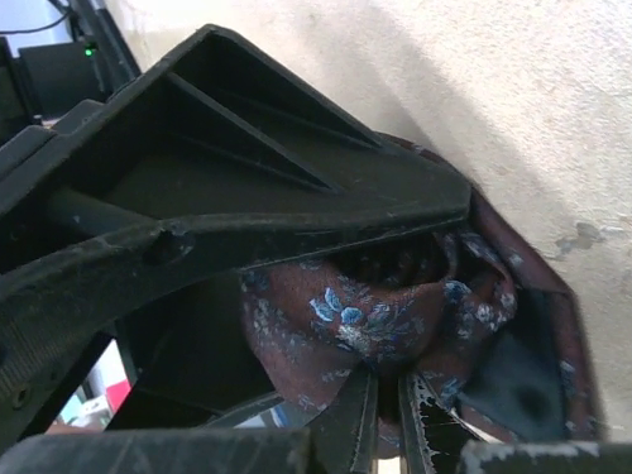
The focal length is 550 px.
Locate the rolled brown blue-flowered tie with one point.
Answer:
(360,310)

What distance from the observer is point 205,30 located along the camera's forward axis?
0.14 m

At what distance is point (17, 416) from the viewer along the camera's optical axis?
133 mm

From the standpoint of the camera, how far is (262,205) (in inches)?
5.02

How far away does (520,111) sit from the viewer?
127 mm

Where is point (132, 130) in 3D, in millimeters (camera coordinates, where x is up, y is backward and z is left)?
(23, -124, 39)

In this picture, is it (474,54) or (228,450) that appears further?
(474,54)

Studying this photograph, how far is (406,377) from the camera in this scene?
0.13m

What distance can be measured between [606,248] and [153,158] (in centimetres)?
10.5

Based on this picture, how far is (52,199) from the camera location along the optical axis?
108 mm

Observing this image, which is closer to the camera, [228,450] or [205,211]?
[228,450]

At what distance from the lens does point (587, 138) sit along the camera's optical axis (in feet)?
0.37

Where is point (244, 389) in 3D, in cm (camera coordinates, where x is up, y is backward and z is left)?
(-4.7, -17.5, 2.1)

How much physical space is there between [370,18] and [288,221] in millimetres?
83

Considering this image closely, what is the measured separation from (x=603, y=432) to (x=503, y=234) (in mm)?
59

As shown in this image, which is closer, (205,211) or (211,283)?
(205,211)

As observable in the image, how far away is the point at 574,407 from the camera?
133 millimetres

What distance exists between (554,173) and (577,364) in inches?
1.95
